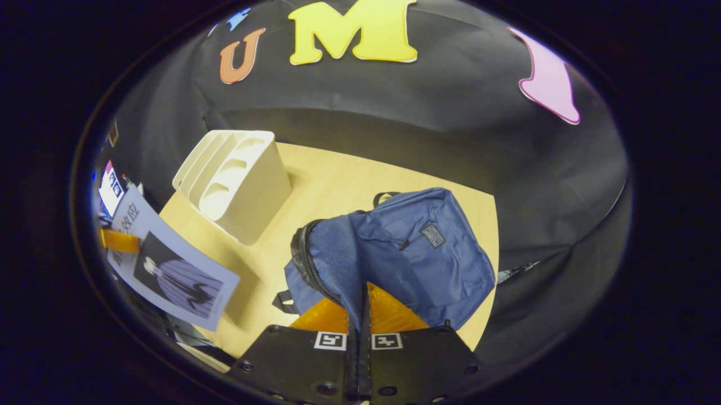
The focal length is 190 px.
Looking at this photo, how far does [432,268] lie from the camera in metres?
0.331

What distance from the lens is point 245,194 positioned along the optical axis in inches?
12.67

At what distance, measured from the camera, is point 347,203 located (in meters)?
0.479

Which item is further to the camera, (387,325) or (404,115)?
(404,115)

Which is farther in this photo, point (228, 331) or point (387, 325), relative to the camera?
point (228, 331)

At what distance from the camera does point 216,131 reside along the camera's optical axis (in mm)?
400

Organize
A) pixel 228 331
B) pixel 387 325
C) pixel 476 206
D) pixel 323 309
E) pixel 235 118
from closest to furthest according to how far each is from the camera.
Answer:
pixel 387 325
pixel 323 309
pixel 228 331
pixel 476 206
pixel 235 118

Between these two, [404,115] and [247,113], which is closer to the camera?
[404,115]

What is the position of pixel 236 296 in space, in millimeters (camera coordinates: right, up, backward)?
(-299, -216, -349)

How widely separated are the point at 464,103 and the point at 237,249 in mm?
689

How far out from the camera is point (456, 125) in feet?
1.115

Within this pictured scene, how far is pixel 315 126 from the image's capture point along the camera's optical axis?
51.0cm

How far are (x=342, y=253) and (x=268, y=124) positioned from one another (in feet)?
2.245

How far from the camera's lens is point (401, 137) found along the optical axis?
43.8cm

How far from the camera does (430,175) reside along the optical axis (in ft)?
1.694

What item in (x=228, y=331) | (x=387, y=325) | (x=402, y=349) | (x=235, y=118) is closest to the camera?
(x=402, y=349)

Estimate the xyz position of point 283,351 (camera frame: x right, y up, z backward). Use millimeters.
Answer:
(-33, -66, -56)

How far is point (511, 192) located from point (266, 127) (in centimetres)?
88.5

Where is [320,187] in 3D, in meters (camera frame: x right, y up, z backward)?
(-0.105, 0.106, -0.513)

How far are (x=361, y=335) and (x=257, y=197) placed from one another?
1.251ft

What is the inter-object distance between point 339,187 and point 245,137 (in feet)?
0.985

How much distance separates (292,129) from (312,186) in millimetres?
272

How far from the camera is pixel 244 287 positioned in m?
0.362
